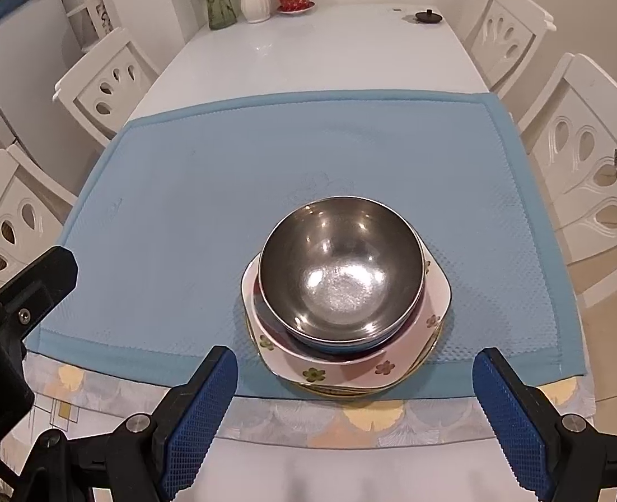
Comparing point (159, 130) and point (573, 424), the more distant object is point (159, 130).
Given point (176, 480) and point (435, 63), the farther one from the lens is point (435, 63).
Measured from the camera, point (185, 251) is 40.3 cm away.
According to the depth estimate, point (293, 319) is 22.2 cm from the camera.
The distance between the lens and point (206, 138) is 51.5 cm.
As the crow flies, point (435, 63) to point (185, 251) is 58.7 cm.
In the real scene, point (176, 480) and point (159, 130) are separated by 60.6 cm, point to point.
